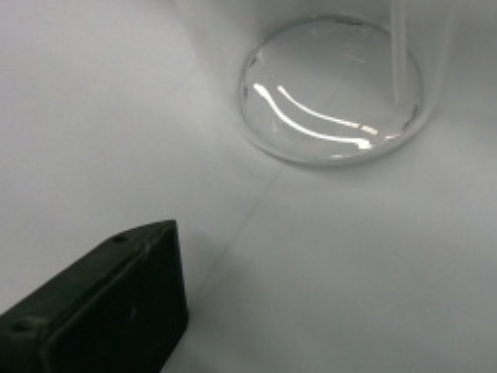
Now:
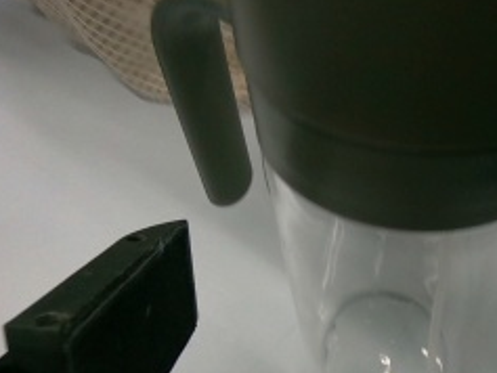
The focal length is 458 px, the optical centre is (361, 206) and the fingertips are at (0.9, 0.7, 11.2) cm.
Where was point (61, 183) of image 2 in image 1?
out of view
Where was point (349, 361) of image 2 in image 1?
[279, 102]
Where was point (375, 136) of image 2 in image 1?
out of view
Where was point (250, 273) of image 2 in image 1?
[127, 11]
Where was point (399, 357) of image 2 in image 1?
[351, 90]
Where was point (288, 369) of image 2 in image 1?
[191, 119]
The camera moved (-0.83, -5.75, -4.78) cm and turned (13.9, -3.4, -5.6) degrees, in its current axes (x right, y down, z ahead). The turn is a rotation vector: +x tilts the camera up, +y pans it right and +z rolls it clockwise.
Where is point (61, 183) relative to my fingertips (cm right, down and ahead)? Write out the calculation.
Same point in image 1: out of view, so can't triangulate
Depth by eye ≈ 22.8 cm
Right of the camera ≈ -15.1 cm
Down from the camera ≈ -1.2 cm
From the fingertips = (right, down, depth) - fingertips = (-15.1, -1.2, 22.8) - (0.9, 0.7, 11.2) = (-16.0, -1.9, 11.6) cm
If I closed now, would that point be between the fingertips? no
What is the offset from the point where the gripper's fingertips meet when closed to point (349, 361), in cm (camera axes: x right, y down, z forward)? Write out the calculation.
Same point in image 1: (279, 102)
Lens distortion: small
Corrected for the turn = (279, 102) rotated by (-13.9, 3.4, 5.6) degrees = (313, 209)
Disparity in y = 209 - 361 = -152 px
Pixels from centre = 209 - 206 = 3 px
Depth = (focal length · move down - pixels from centre · move ahead) / disparity = (458 · (-5.75) - 3 · (-4.78)) / (-152) = (-2633.5 - (-14.34)) / (-152) = -2619.16 / (-152) = 17.2 cm
Right of the camera = (x - centre x) · depth / focal length = (349 - 361) · 17.2 / 458 = -0.5 cm
Down from the camera = (y - centre y) · depth / focal length = (361 - 206) · 17.2 / 458 = 5.8 cm
From the fingertips = (right, down, depth) - fingertips = (-0.5, 5.8, 17.2) - (0.9, 0.7, 11.2) = (-1.4, 5.1, 6.0) cm
If I closed now, would that point be between the fingertips? no
